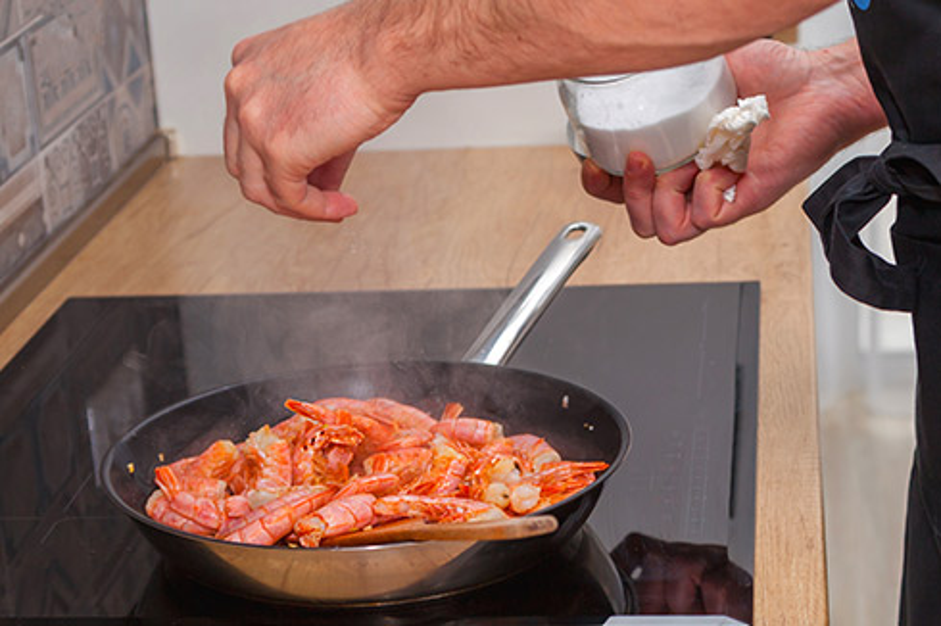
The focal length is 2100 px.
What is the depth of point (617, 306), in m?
1.440
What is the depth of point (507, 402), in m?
1.204
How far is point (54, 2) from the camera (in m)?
1.582
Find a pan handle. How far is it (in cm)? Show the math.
Location: (532, 294)
Opposite edges: (479, 361), (590, 223)
Apparent span = sqrt((590 - 479)^2 + (361 - 223)^2) = 177 px
Physical span: about 10.7 cm
Distance = focal length * physical span / apparent span = 2100 * 10.7 / 177 = 126.9 cm
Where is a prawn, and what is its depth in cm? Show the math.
Location: (337, 519)
Opposite edges: (298, 536), (375, 502)
Apparent span = sqrt((375 - 298)^2 + (536 - 502)^2) = 84 px
Physical span: about 4.2 cm
Distance = focal length * physical span / apparent span = 2100 * 4.2 / 84 = 105.0 cm
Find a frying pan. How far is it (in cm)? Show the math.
Location: (406, 385)
Opposite edges: (148, 538), (605, 400)
Apparent span = sqrt((605 - 148)^2 + (538 - 400)^2) = 477 px
Physical span: about 26.4 cm
Distance = focal length * physical span / apparent span = 2100 * 26.4 / 477 = 116.2 cm
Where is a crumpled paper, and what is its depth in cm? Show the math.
Location: (732, 135)
Opposite edges: (707, 168), (761, 96)
Apparent span = sqrt((761 - 707)^2 + (168 - 96)^2) = 90 px
Physical span: about 5.1 cm
Distance = focal length * physical span / apparent span = 2100 * 5.1 / 90 = 119.0 cm
